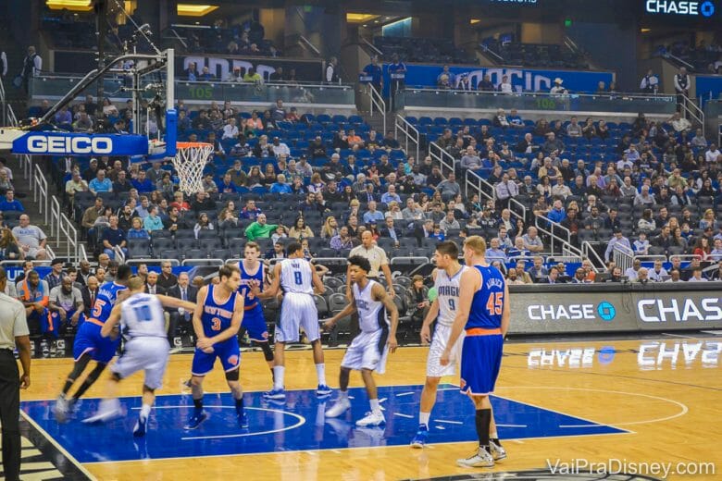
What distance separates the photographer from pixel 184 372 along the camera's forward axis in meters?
16.0

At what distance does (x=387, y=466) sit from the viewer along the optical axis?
31.2 feet

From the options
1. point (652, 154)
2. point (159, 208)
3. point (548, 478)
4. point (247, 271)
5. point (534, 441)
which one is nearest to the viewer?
point (548, 478)

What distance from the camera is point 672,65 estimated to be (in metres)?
40.1

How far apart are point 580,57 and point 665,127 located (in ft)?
21.5

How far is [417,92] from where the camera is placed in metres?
32.8

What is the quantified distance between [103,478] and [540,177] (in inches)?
836

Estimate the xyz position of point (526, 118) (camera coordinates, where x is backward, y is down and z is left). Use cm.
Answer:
(-3391, -390, -529)

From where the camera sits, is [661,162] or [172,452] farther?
[661,162]

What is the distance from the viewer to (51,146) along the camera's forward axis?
1573 centimetres

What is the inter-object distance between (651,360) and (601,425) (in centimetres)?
668

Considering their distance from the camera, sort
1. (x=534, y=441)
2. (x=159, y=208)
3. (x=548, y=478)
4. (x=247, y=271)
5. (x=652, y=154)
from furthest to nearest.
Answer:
(x=652, y=154) → (x=159, y=208) → (x=247, y=271) → (x=534, y=441) → (x=548, y=478)

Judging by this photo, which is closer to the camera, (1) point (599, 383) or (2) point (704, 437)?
(2) point (704, 437)

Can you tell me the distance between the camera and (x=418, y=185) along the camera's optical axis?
27531 millimetres

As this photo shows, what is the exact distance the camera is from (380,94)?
34469 millimetres

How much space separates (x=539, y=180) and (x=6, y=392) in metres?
22.3

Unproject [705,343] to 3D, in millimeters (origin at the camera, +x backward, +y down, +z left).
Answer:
(-20703, 2018, -6743)

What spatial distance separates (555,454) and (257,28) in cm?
2904

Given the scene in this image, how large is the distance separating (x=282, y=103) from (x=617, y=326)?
1280 cm

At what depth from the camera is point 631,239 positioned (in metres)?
26.6

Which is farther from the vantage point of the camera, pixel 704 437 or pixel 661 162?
pixel 661 162

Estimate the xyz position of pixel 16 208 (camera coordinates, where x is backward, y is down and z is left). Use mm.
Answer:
(-22375, -675, 7287)

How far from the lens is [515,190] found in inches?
1080
